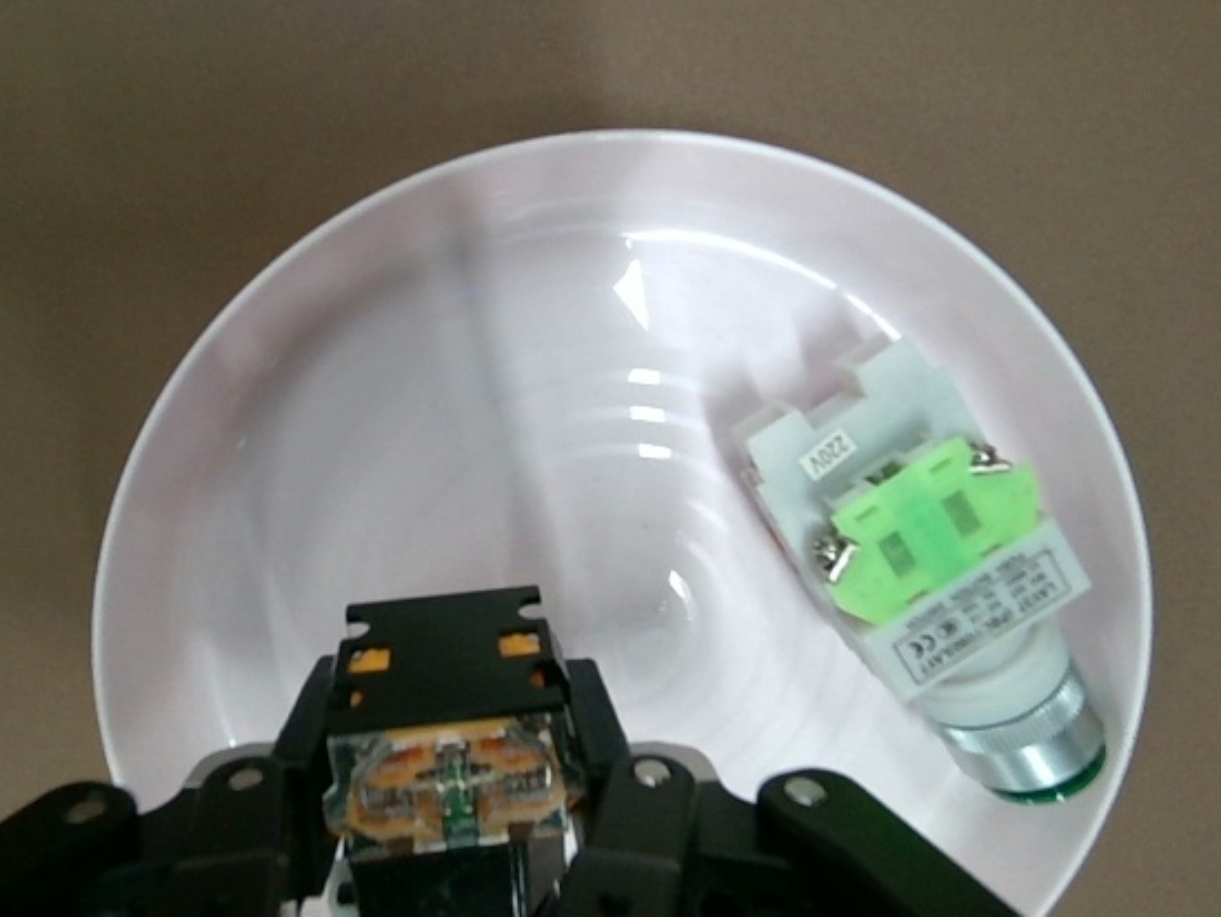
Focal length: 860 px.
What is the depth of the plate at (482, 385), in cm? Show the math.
Real span ≈ 17.1 cm
Edges: (140, 435), (1147, 557)
Span in pixels = √((1147 − 140)² + (557 − 435)²) = 1014 px
Depth = focal length × real span / span in pixels = 860 × 17.1 / 1014 = 14.5 cm
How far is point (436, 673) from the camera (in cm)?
12.7
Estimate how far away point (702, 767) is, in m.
0.124
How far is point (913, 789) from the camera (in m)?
0.168
